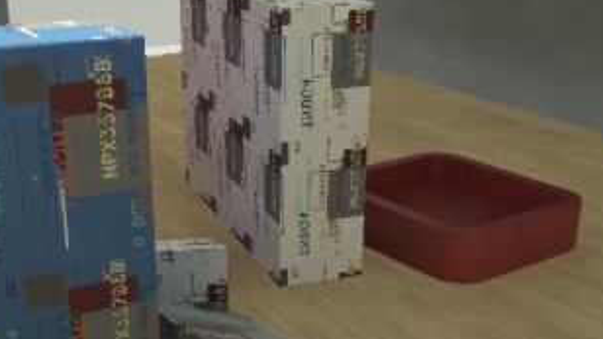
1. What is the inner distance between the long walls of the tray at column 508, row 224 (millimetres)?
87
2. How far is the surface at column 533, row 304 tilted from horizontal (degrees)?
0
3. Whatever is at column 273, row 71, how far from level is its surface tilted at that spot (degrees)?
90
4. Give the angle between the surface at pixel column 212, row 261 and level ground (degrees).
90
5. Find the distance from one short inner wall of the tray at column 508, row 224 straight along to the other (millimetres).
102
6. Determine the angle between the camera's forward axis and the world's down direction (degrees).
73
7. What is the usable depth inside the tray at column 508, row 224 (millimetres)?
19
